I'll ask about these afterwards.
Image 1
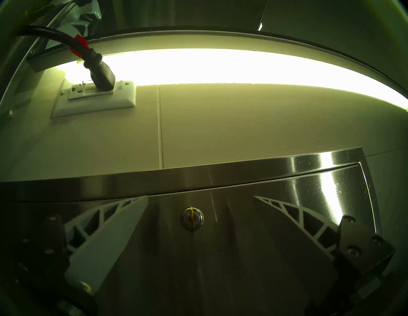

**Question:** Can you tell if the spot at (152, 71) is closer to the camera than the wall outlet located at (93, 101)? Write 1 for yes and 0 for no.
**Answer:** 0

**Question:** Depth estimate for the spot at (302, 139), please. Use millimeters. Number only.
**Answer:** 198

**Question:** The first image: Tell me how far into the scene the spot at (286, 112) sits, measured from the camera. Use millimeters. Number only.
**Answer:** 211

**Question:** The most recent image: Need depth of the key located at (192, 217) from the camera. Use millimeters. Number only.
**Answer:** 147

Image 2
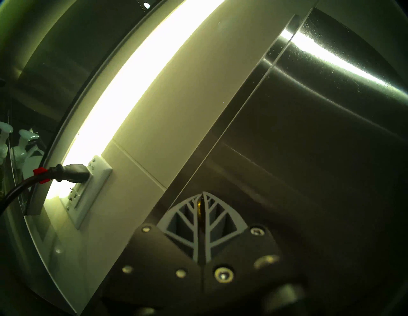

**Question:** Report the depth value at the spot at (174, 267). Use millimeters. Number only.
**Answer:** 52

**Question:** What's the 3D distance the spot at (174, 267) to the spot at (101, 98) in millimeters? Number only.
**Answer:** 243

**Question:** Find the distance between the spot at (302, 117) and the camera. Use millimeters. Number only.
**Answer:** 152

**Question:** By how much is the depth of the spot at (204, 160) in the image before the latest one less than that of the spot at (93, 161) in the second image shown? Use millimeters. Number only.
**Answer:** 43

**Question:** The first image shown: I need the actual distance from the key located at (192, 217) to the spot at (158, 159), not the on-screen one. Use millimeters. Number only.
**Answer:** 71

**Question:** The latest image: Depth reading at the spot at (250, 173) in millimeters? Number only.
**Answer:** 156

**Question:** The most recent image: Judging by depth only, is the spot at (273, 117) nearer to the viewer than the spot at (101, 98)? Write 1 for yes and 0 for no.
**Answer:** 1

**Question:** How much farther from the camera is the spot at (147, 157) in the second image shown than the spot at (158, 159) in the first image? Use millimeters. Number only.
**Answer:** 29

